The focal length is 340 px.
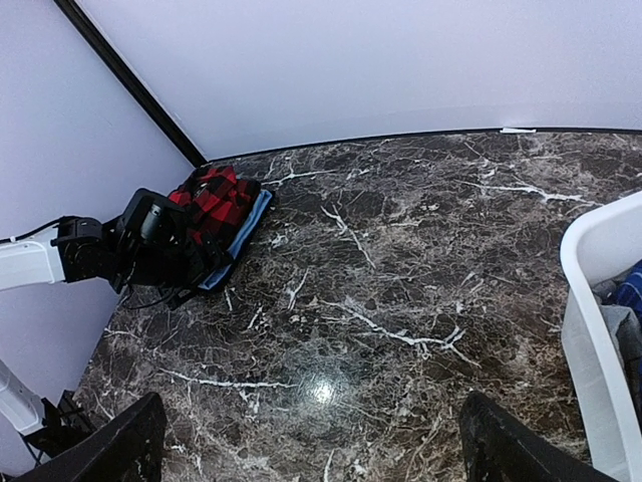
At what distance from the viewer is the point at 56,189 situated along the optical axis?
2.038ft

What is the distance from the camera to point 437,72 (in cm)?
49.6

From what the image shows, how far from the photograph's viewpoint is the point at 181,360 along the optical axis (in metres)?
0.522

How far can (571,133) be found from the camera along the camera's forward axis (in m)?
0.434

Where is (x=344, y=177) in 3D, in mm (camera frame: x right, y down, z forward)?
(58, -116, 608)

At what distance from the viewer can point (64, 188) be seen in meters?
0.638

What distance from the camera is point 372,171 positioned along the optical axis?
1.922 ft

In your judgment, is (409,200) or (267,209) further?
(267,209)

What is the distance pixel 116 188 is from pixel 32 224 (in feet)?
0.777

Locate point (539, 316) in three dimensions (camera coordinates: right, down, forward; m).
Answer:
(0.256, 0.084, 0.323)

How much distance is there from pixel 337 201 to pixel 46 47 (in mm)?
762

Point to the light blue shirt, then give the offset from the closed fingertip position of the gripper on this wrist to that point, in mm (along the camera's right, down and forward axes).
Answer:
[244,230], offset (-121, -72, 510)

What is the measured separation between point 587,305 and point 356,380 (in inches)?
10.94

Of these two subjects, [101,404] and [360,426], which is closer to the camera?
[360,426]

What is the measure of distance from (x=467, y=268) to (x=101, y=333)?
2.620 ft

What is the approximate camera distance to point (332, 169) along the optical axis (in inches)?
25.12

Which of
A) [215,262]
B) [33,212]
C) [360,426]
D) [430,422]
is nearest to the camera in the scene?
[430,422]

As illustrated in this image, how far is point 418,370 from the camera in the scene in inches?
14.05
